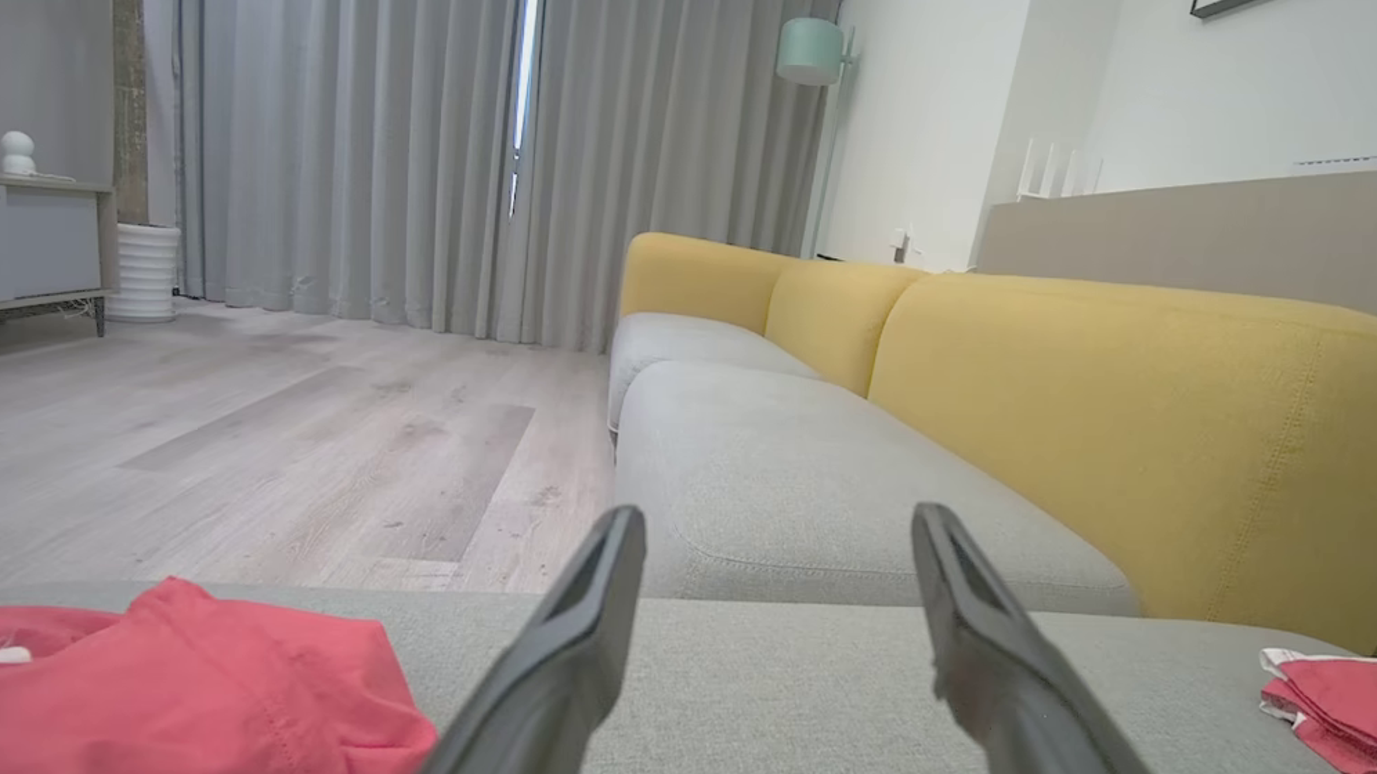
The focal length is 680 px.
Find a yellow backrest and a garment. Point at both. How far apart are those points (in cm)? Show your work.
Yellow backrest: pixel (1231, 430), depth: about 73.8 cm
Garment: pixel (173, 765), depth: about 18.0 cm
Difference across the image: about 68.3 cm
Depth difference = 73.8 - 18.0 = 55.8 cm
Distance = sqrt(difference across the image^2 + depth difference^2) = sqrt(68.3^2 + 55.8^2) = 88.2 cm
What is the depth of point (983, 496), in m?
0.888
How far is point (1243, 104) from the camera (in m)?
1.405
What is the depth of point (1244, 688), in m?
0.459
